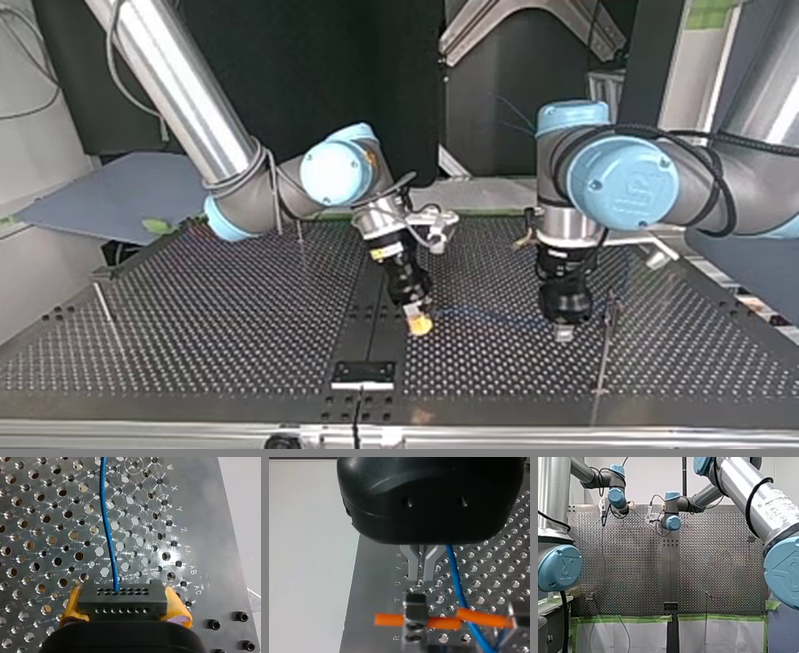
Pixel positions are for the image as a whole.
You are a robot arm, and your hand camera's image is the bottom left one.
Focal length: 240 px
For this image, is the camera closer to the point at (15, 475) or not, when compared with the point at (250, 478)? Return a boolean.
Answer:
true
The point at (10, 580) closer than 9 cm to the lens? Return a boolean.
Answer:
false
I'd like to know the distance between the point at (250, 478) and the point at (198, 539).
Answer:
~8.5 cm
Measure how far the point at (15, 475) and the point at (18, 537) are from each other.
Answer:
~5.5 cm
